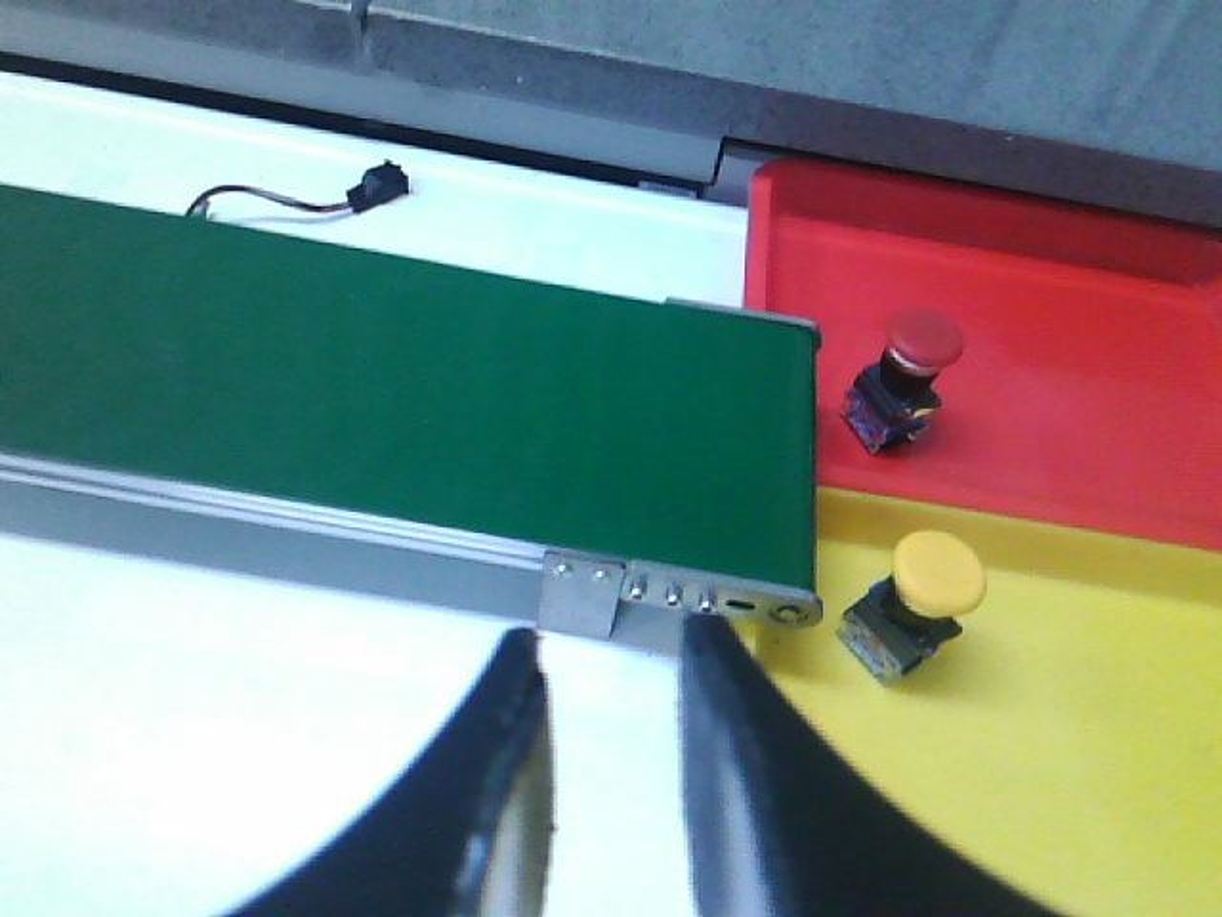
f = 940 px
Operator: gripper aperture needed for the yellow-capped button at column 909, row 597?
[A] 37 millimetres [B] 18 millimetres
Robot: A
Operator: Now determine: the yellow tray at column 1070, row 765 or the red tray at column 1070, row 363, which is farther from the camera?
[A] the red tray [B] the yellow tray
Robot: A
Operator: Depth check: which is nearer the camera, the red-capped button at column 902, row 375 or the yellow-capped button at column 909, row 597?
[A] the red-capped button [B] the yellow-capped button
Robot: B
